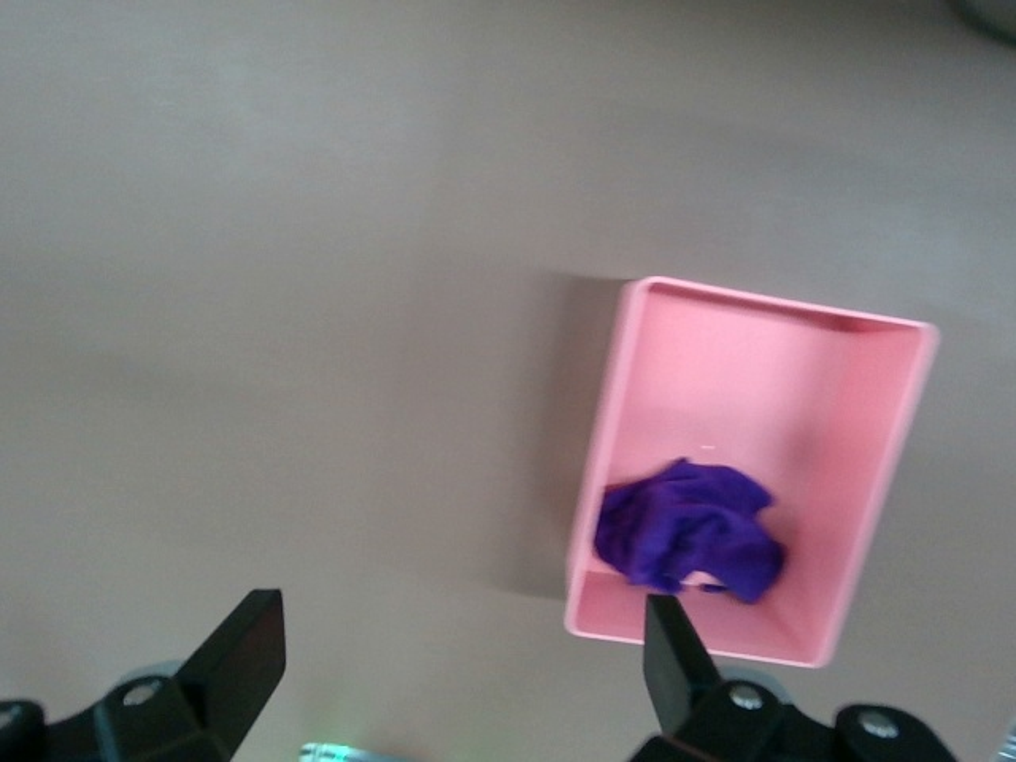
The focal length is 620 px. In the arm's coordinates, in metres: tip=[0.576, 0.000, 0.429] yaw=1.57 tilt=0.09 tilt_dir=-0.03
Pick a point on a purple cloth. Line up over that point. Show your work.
Purple cloth: at (678, 523)
Where the gripper would land: (497, 352)
Gap right in the picture ~ 0.166 m
Gap up in the picture ~ -0.153 m
Picture right, in the arm's axes = (cos(yaw), sin(yaw)) = (cos(1.57), sin(1.57)) = (0.001, 1.000)
Picture up, in the arm's axes = (-sin(yaw), cos(yaw)) = (-1.000, 0.001)
Move = gap right * picture right + gap up * picture up = 0.166 * (0.001, 1.000) + (-0.153) * (-1.000, 0.001) = (0.153, 0.166) m
Target = tip + move = (0.576, 0.000) + (0.153, 0.166) = (0.729, 0.166) m
Distance to move = sqrt(0.153**2 + 0.166**2) = 0.226 m
Lined up to begin with (within 0.02 m)? 0.226 >= 0.02, so no
